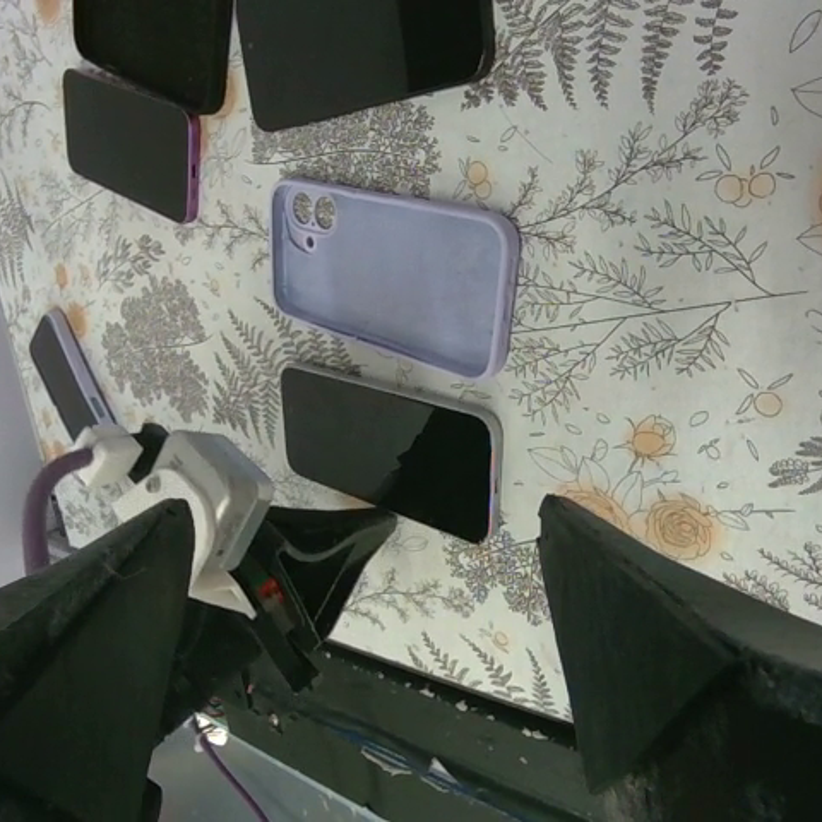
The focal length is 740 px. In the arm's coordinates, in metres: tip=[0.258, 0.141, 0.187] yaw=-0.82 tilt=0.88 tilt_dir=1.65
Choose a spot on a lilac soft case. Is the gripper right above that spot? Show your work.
Lilac soft case: pixel (394, 266)
Going straight down, the gripper lands at: (709, 336)
Error right in the image ≈ -0.150 m
Error up in the image ≈ 0.009 m
Image right, in the arm's axes = (cos(yaw), sin(yaw)) = (cos(-0.82), sin(-0.82)) = (0.682, -0.731)
Image up, in the arm's axes = (-sin(yaw), cos(yaw)) = (0.731, 0.682)
Move = error right × image right + error up × image up = -0.150 × (0.682, -0.731) + 0.009 × (0.731, 0.682) = (-0.096, 0.116) m
Goal = tip + move = (0.258, 0.141) + (-0.096, 0.116) = (0.162, 0.257) m
Distance to move = √((-0.096)² + 0.116²) = 0.151 m
Lined up (within 0.02 m)? 0.151 ≥ 0.02, so no
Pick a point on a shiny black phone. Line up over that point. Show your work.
Shiny black phone: pixel (343, 55)
Going straight down, the gripper lands at: (709, 336)
Error right in the image ≈ -0.177 m
Error up in the image ≈ 0.104 m
Image right, in the arm's axes = (cos(yaw), sin(yaw)) = (cos(-0.82), sin(-0.82)) = (0.682, -0.731)
Image up, in the arm's axes = (-sin(yaw), cos(yaw)) = (0.731, 0.682)
Move = error right × image right + error up × image up = -0.177 × (0.682, -0.731) + 0.104 × (0.731, 0.682) = (-0.045, 0.200) m
Goal = tip + move = (0.258, 0.141) + (-0.045, 0.200) = (0.213, 0.341) m
Distance to move = √((-0.045)² + 0.200²) = 0.205 m
Lined up before the move (within 0.02 m)? 0.205 ≥ 0.02, so no
